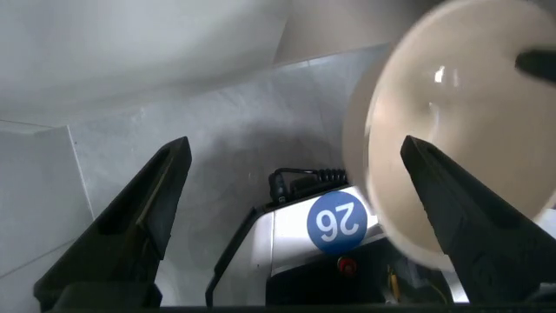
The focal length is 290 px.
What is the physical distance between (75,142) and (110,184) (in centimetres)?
11.6

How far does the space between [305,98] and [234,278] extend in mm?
438

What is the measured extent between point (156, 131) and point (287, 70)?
0.331 meters

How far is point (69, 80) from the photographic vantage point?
30.8cm

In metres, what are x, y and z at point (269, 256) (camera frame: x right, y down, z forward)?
(-0.014, 0.149, 0.436)

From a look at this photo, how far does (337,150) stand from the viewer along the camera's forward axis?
0.715 m

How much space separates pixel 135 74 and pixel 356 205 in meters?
0.366

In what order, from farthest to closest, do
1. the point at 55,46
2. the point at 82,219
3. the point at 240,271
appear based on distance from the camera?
the point at 82,219 > the point at 240,271 > the point at 55,46

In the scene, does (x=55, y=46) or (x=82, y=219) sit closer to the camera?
(x=55, y=46)

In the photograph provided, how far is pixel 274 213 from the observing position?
1.415ft

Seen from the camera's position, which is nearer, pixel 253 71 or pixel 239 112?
pixel 253 71

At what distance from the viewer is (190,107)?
25.02 inches

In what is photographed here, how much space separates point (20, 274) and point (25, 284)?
0.065 ft

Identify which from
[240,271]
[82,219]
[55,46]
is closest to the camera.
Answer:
[55,46]

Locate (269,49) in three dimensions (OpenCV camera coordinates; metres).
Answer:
(-0.013, -0.161, 0.408)

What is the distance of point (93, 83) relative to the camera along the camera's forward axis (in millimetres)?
340

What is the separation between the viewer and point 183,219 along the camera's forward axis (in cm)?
66.0

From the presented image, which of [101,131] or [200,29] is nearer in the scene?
[200,29]

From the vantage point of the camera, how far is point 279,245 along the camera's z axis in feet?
1.428

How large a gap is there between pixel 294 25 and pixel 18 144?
52.0 centimetres

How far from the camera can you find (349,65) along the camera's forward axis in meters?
0.700

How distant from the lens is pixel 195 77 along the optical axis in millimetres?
433

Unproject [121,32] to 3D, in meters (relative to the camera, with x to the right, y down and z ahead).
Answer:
(-0.135, -0.110, 0.239)
